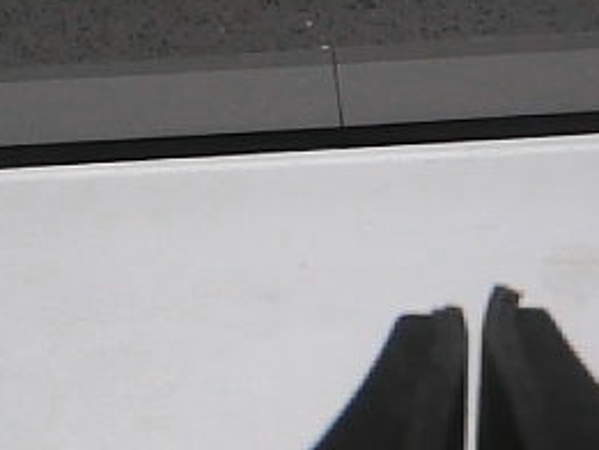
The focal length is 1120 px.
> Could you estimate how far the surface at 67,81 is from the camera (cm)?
61.1
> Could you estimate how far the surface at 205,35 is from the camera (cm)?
57.6
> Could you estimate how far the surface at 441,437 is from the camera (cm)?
9.7
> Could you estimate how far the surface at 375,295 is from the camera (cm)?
47.3
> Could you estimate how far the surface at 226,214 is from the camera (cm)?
55.3
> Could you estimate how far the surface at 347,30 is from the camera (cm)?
56.2
